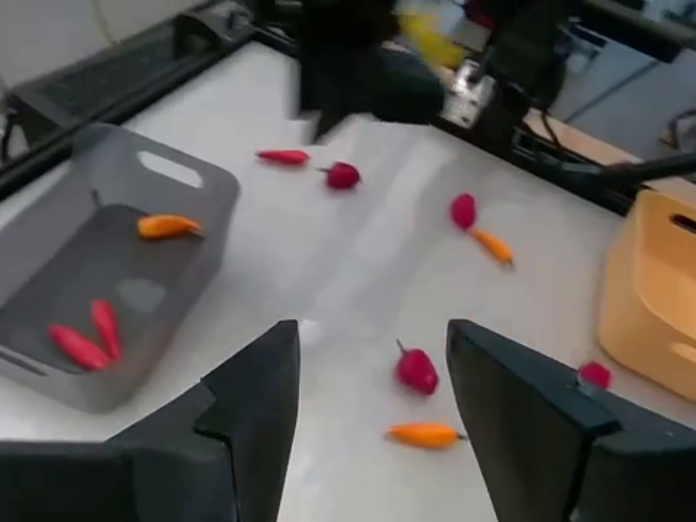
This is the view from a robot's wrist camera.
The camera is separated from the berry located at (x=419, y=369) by 378 mm.
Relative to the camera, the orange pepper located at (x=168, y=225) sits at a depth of 413 mm.
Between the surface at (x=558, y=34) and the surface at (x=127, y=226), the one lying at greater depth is the surface at (x=558, y=34).
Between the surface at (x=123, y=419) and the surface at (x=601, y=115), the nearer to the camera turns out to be the surface at (x=123, y=419).
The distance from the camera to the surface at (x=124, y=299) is 370 mm.
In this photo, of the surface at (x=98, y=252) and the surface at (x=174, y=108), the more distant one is the surface at (x=174, y=108).
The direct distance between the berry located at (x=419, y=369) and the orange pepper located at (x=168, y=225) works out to 249 mm.
